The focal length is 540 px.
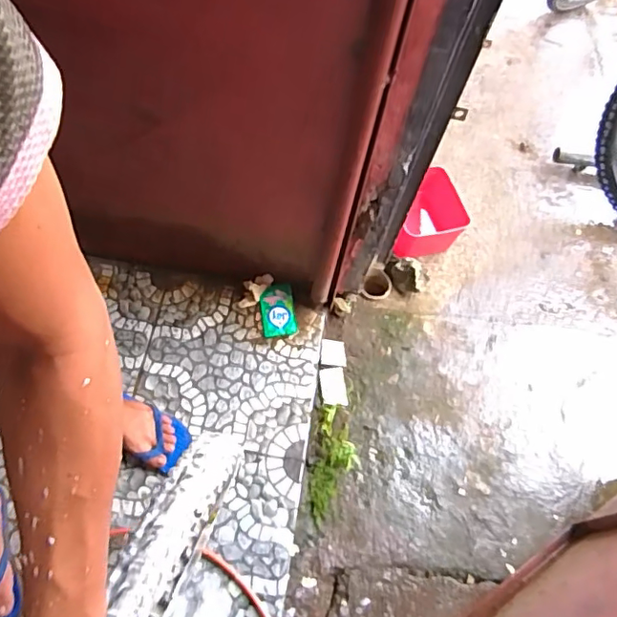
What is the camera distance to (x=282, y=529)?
109.1cm

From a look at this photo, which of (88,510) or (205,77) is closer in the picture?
(88,510)

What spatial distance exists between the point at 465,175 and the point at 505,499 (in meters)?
0.927

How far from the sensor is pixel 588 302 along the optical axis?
147.1cm

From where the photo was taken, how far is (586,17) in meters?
2.076

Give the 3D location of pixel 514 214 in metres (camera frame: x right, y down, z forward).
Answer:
(0.589, -0.270, 1.603)

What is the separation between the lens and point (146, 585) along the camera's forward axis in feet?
1.489

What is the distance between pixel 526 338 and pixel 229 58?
1013mm

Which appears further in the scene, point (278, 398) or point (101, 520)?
point (278, 398)

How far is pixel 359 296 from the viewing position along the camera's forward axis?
1.402 m

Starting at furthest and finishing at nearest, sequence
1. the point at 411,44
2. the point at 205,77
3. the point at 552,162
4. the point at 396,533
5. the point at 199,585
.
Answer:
the point at 552,162 → the point at 396,533 → the point at 199,585 → the point at 205,77 → the point at 411,44

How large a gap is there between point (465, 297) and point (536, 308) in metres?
0.185

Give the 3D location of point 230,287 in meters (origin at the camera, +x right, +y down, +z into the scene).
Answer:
(-0.192, -0.050, 1.318)

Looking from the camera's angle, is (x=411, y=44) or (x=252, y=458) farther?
(x=252, y=458)

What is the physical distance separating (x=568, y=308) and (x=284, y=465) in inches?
33.68

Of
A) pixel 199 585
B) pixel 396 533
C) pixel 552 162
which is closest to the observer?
pixel 199 585

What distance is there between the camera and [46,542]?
13.89 inches

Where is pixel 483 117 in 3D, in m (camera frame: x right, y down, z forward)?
(0.557, -0.613, 1.778)

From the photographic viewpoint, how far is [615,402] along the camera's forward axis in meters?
1.374

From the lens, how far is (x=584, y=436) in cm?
131.7

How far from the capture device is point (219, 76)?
0.825 meters

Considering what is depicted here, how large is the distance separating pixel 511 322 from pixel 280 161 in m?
0.794

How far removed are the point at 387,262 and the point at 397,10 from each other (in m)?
0.787
